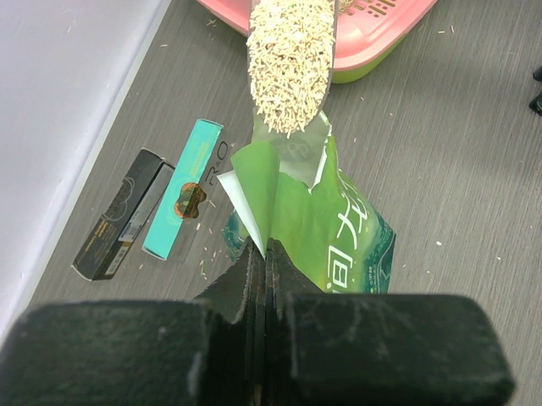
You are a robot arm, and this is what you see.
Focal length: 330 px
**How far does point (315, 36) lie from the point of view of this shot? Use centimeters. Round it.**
21cm

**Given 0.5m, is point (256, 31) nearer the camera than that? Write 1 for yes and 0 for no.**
1

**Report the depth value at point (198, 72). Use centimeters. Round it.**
52cm

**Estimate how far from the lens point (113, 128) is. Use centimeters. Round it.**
54cm

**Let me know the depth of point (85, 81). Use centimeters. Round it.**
52cm

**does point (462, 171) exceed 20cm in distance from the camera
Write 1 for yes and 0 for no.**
1

